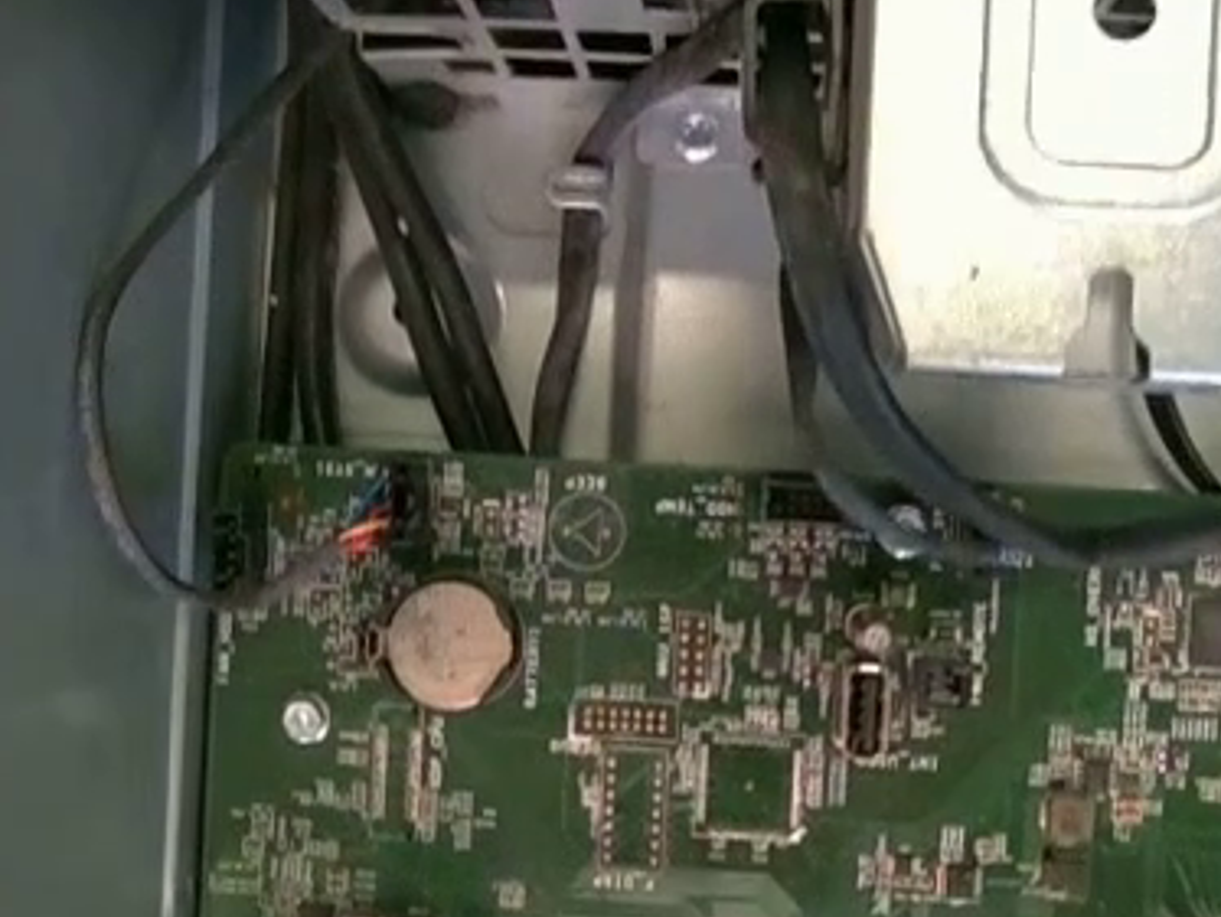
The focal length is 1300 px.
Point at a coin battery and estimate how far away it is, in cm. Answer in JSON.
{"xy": [448, 644], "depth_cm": 20.3}
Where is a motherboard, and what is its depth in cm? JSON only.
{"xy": [954, 686], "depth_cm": 20.2}
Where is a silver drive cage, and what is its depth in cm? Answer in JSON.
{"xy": [1114, 70], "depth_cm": 12.4}
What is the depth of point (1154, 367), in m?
0.125
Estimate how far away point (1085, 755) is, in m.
0.206
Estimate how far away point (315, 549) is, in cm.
19.2
